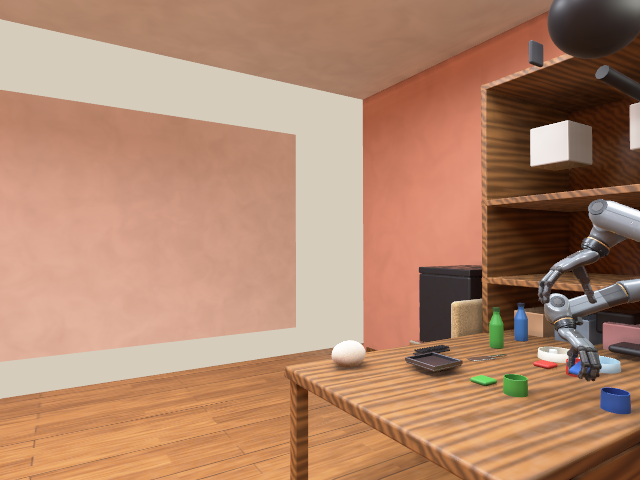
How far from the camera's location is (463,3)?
9.979ft

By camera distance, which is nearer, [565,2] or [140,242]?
[565,2]

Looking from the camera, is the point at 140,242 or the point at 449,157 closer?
the point at 449,157

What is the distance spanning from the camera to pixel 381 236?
186.82 inches

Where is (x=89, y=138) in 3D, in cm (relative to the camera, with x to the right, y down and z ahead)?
(-279.1, -122.9, 515.2)

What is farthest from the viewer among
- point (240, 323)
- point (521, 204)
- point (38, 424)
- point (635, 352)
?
point (240, 323)

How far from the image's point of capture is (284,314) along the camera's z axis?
6504mm

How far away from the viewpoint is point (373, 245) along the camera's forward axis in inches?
191.53

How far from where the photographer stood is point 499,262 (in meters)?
2.529

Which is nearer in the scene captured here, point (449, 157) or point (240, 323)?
point (449, 157)

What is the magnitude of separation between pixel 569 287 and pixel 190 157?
4.947m

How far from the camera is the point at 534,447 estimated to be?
1079mm

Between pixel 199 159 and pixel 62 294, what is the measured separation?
2375 mm

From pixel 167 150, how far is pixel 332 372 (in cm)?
474.4

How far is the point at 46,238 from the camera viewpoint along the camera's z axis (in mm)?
4910

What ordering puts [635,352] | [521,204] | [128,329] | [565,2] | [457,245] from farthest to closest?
[128,329], [457,245], [521,204], [635,352], [565,2]

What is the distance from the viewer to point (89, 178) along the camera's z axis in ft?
16.886

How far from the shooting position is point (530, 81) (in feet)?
7.744

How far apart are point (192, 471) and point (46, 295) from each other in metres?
3.555

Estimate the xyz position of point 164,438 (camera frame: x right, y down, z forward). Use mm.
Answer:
(-1027, 1311, 2810)

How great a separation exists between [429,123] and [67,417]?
3.950 meters

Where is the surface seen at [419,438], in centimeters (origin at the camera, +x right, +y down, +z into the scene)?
(26.6, 53.1, 113.8)

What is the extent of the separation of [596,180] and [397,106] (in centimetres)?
225.4
